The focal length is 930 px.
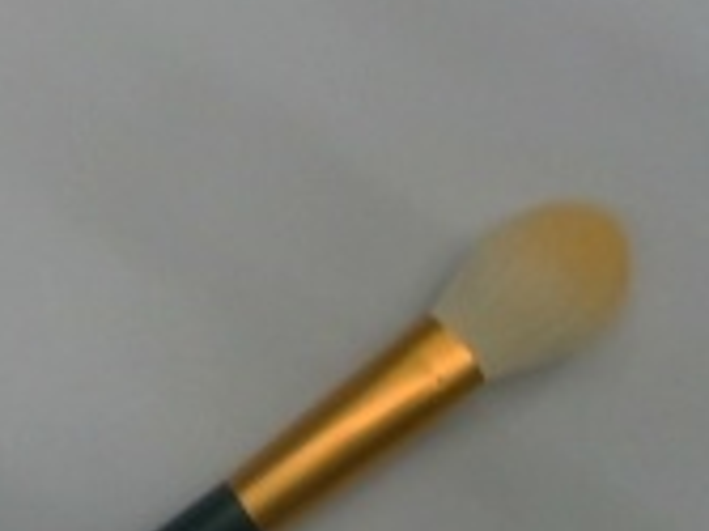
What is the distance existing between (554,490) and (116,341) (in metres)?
0.082

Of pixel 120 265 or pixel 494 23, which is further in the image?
pixel 494 23

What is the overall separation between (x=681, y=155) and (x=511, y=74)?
36 millimetres

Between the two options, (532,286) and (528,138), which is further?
(528,138)

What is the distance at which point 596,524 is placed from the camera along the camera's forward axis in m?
0.170

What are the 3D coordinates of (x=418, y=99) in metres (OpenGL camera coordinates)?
(0.012, 0.033, -0.186)

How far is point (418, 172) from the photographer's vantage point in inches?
7.18

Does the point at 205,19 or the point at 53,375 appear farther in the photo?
the point at 205,19

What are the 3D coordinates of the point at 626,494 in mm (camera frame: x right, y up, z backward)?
(47, -40, -172)

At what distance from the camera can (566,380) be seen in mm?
175

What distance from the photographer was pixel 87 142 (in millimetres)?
177

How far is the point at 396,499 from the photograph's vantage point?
6.59 inches

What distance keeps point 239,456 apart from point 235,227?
4.3 cm

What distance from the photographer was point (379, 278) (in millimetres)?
176

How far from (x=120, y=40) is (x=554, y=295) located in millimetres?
98

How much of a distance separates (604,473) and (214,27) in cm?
11.3

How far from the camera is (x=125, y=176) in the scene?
17.6 centimetres

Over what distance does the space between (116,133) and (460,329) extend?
0.076 metres

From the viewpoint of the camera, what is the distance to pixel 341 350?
0.172m

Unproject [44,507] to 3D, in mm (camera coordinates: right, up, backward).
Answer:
(-55, -43, -160)

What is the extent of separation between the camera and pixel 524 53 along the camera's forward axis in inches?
7.52
